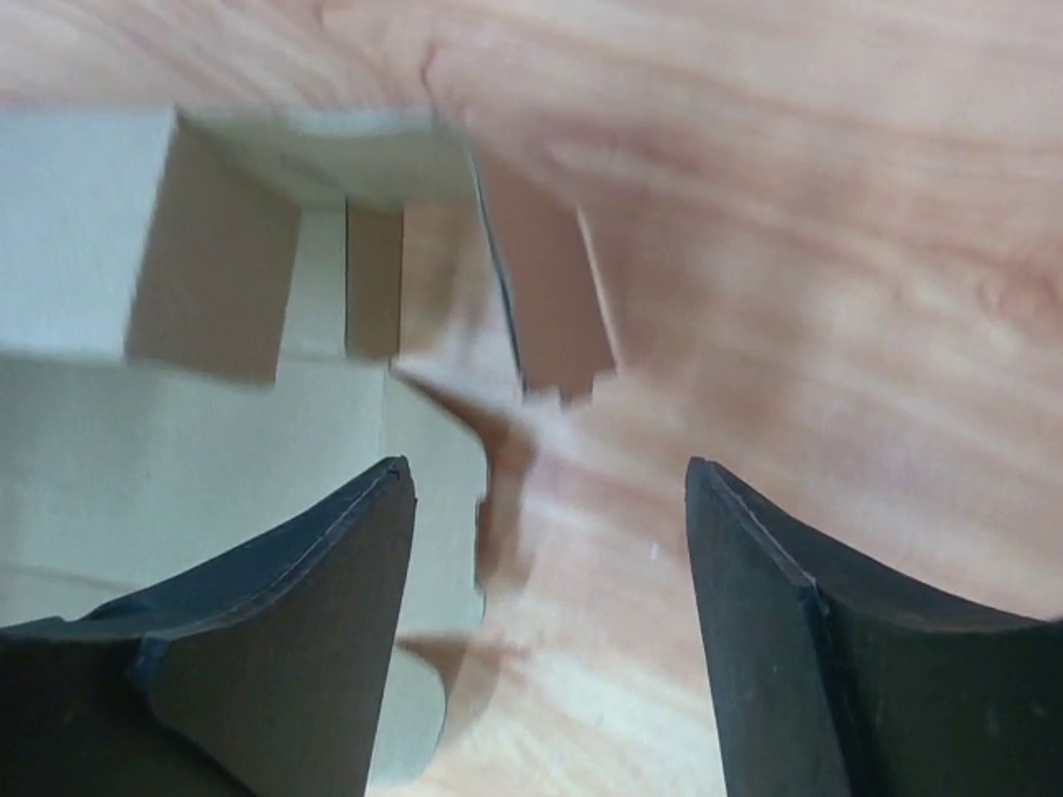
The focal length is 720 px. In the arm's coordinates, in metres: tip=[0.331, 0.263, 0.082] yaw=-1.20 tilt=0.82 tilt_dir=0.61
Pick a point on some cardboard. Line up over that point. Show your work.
Cardboard: at (122, 264)
Going straight down, the gripper lands at: (586, 435)
Gap right in the picture ≈ -0.065 m
Gap up in the picture ≈ 0.045 m
Picture right, in the arm's axes = (cos(yaw), sin(yaw)) = (cos(-1.20), sin(-1.20)) = (0.362, -0.932)
Picture up, in the arm's axes = (-sin(yaw), cos(yaw)) = (0.932, 0.362)
Move = gap right × picture right + gap up × picture up = -0.065 × (0.362, -0.932) + 0.045 × (0.932, 0.362) = (0.018, 0.077) m
Goal = tip + move = (0.331, 0.263) + (0.018, 0.077) = (0.349, 0.340) m
Distance to move = √(0.018² + 0.077²) = 0.079 m
Lined up already (within 0.02 m)? 0.079 ≥ 0.02, so no
